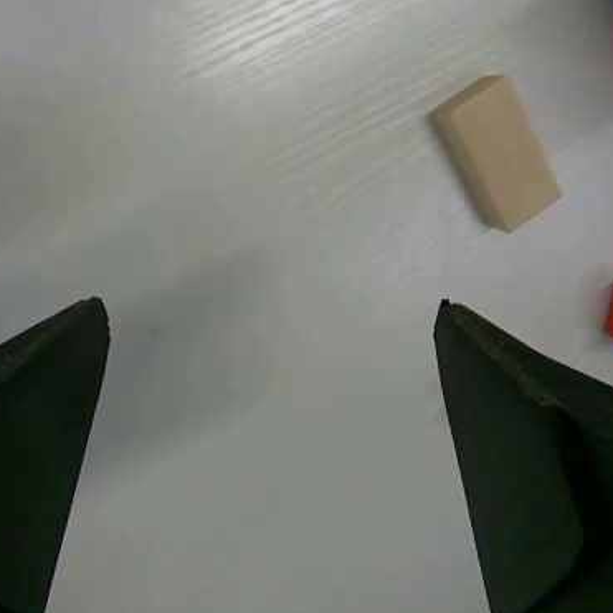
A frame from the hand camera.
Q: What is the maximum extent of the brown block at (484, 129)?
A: 6 centimetres
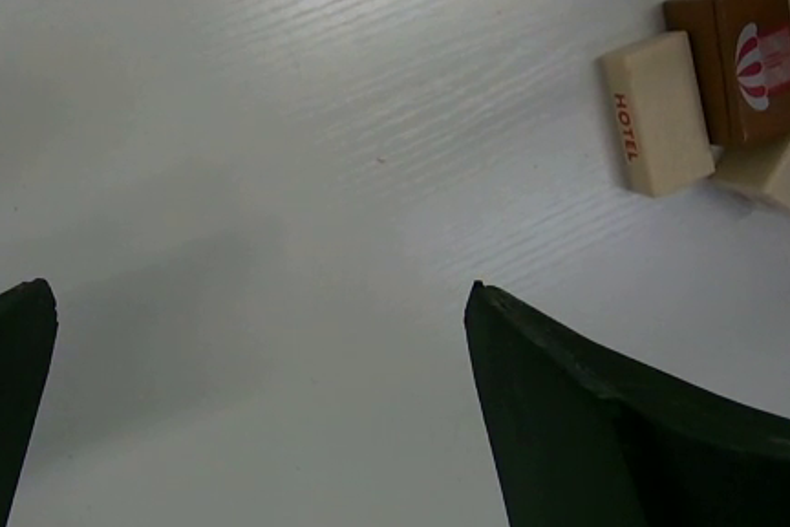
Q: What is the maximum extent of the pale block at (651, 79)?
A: 6 centimetres
